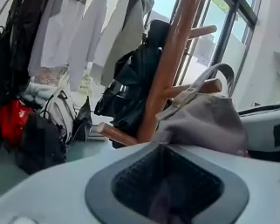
The surface at (x=71, y=2) is farther from the camera than the surface at (x=157, y=103) by 44.3 cm.
The depth of the surface at (x=72, y=121) is 104.1 cm.
The actual distance between the surface at (x=72, y=121) and the surface at (x=84, y=47) is close to 60.2 cm.
The estimated depth of the surface at (x=74, y=158) from the camera is 100.3 cm.
The camera's distance to the surface at (x=84, y=47) comes out to 69.7 cm.
